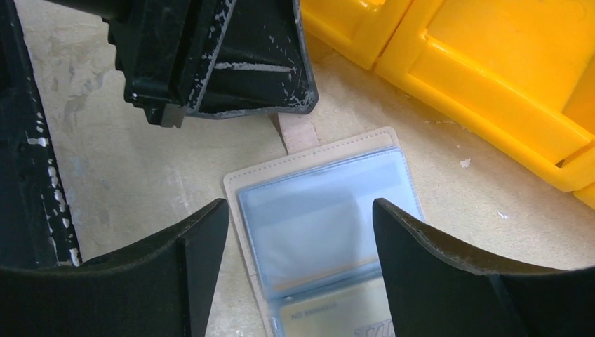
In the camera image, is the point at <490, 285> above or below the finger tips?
Below.
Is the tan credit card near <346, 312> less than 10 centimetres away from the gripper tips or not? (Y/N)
Y.
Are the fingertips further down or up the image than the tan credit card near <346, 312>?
Up.
